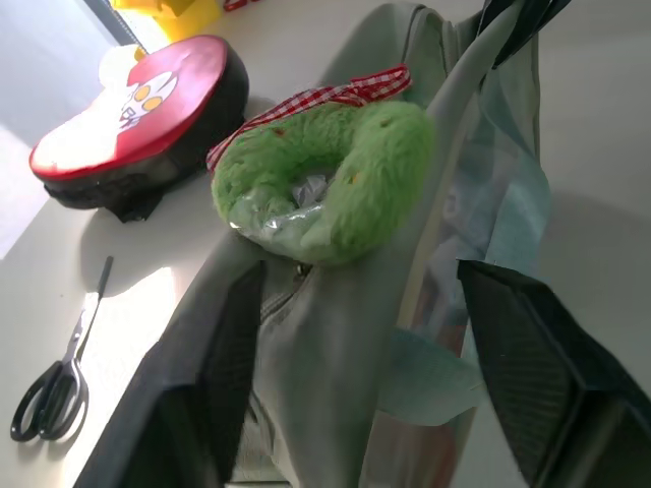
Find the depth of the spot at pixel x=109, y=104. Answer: approx. 43.1 cm
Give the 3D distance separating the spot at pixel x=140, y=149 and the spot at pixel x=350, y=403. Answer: approx. 35.2 cm
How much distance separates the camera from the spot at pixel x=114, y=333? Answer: approx. 34.3 cm
